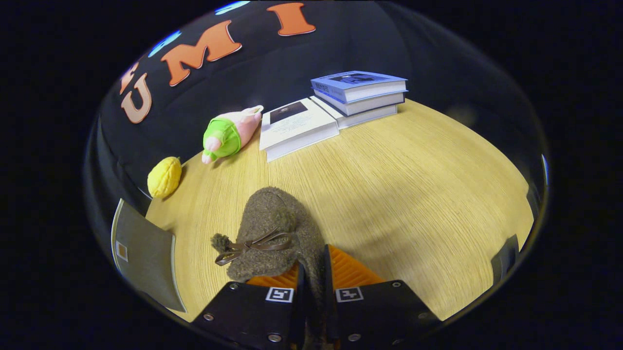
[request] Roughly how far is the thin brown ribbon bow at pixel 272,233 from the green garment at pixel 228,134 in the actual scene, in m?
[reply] 0.323 metres
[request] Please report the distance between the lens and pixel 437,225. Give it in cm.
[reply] 14.0 centimetres
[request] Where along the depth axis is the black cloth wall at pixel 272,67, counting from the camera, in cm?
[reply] 45.9 centimetres
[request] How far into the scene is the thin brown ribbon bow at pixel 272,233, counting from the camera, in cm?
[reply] 12.4 centimetres
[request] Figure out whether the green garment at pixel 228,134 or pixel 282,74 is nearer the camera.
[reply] the green garment at pixel 228,134
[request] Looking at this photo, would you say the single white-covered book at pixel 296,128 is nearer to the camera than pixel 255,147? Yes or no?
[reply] yes
